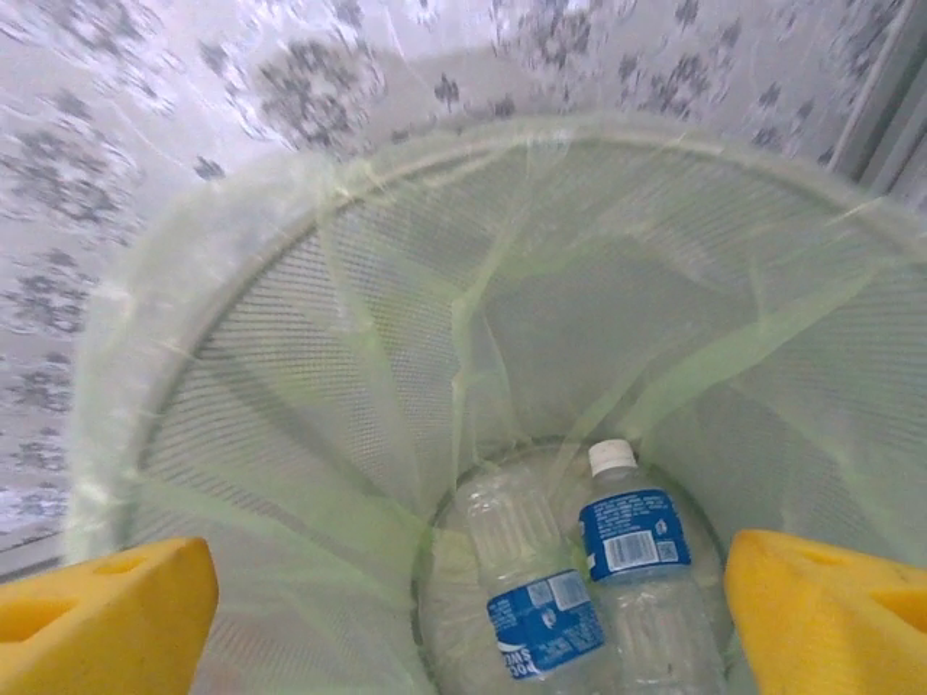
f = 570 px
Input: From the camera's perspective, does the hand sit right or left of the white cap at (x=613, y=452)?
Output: left
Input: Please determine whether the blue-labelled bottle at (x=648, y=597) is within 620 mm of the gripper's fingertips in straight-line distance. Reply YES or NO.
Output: YES
